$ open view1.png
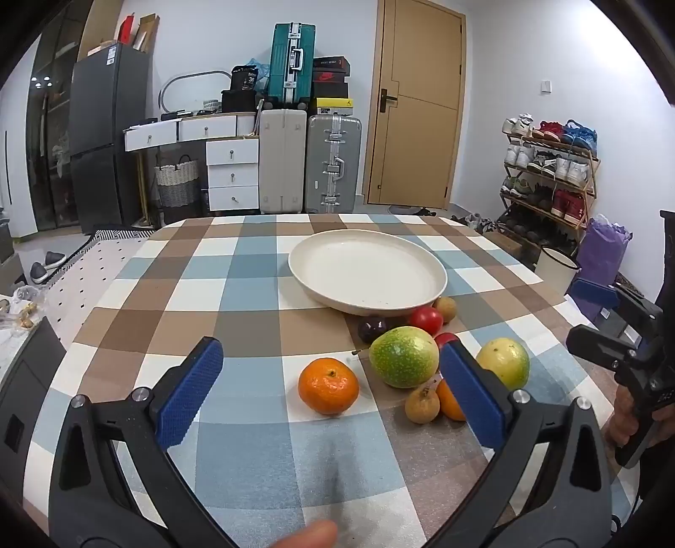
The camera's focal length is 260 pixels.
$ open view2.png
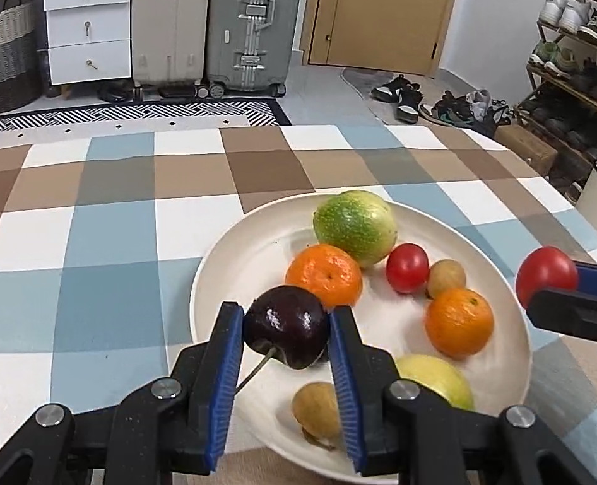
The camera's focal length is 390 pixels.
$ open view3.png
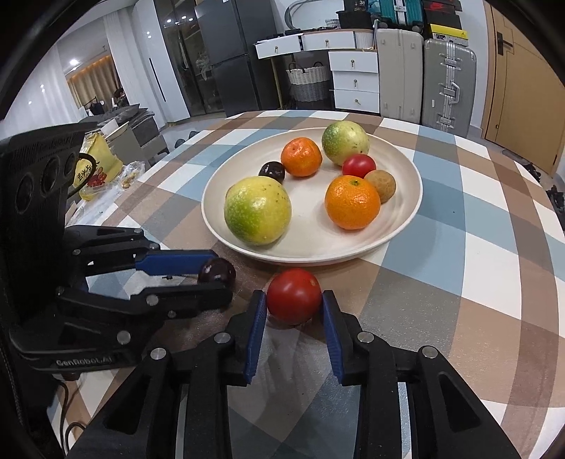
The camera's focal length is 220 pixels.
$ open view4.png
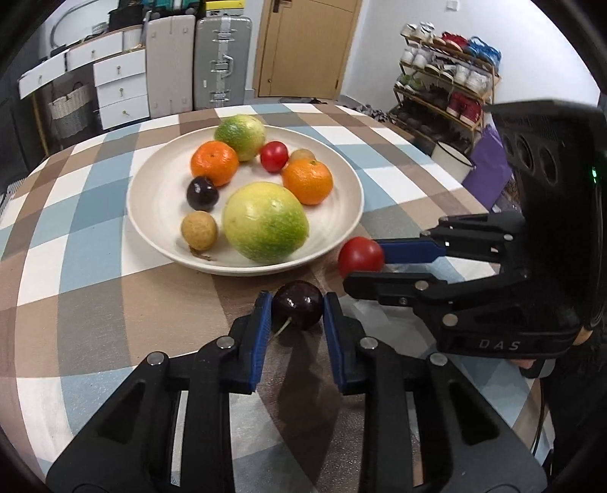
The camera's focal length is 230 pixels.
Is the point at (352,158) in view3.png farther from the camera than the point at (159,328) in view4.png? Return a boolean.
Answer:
true
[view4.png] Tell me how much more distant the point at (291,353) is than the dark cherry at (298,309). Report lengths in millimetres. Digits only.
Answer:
24
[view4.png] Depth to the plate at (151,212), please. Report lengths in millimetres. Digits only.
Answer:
169
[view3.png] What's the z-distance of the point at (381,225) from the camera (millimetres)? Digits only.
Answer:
160
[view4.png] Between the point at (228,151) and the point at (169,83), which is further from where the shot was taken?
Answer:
point at (169,83)
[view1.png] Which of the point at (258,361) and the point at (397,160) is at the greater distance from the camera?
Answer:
point at (397,160)
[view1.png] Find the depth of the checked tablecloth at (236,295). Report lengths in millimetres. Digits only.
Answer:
301
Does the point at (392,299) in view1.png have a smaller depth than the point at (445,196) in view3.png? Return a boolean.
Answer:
false
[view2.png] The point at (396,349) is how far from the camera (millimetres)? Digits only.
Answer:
226
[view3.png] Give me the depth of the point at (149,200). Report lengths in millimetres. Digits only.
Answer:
267
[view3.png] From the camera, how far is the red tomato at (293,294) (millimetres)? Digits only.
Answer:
119
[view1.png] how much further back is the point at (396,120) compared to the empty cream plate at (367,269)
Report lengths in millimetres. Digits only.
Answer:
2196
